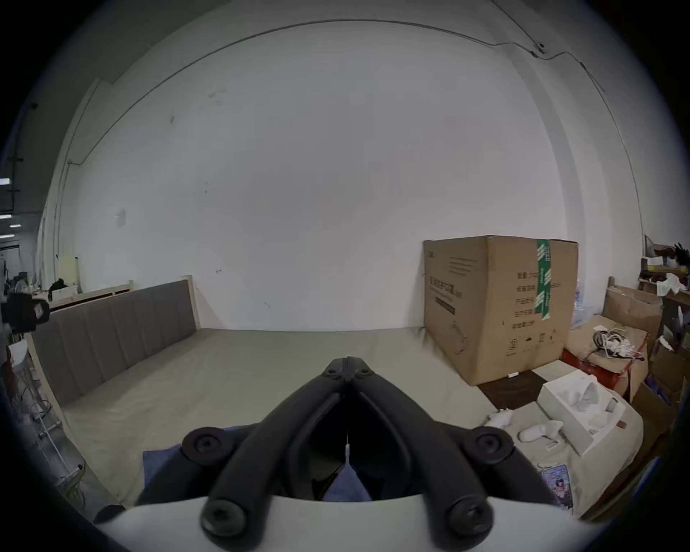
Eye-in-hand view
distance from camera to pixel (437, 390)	56 centimetres
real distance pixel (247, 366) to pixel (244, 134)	139 centimetres
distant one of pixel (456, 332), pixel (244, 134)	pixel (244, 134)
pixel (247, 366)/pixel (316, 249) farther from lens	pixel (316, 249)
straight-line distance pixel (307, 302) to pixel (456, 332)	80 centimetres
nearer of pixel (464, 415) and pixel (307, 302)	pixel (464, 415)
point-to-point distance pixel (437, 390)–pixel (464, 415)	14 centimetres
